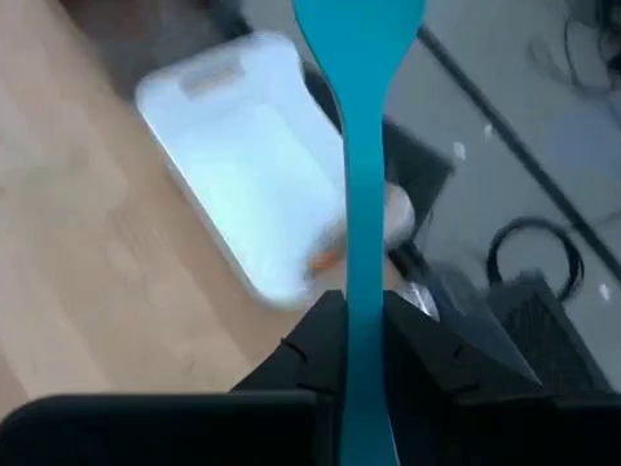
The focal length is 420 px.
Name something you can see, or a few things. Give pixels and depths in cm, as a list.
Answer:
- teal utensil (353, 143): 9.8 cm

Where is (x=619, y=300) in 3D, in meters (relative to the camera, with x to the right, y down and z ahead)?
(1.109, 0.244, 1.467)

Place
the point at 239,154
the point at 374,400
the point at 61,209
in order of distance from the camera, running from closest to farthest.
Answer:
the point at 374,400 → the point at 61,209 → the point at 239,154

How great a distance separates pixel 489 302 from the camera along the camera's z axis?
71.3 cm

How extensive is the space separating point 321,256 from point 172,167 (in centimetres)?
14.4

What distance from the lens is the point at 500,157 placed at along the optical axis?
1.570 m

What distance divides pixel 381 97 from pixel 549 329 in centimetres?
76.3

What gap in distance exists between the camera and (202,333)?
1.113ft

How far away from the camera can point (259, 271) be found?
362mm

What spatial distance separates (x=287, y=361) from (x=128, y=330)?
301 millimetres

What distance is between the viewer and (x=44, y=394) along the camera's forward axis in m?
0.303

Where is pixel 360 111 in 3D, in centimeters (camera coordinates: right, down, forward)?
(1.2, -2.9, 10.0)

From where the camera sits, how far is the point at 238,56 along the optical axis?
345 mm

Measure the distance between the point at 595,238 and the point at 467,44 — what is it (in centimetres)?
93.3

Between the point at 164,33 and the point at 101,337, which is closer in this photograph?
the point at 101,337

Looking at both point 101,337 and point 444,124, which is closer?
point 101,337

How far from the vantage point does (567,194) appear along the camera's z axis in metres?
1.581

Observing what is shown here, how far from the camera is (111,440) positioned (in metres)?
0.036
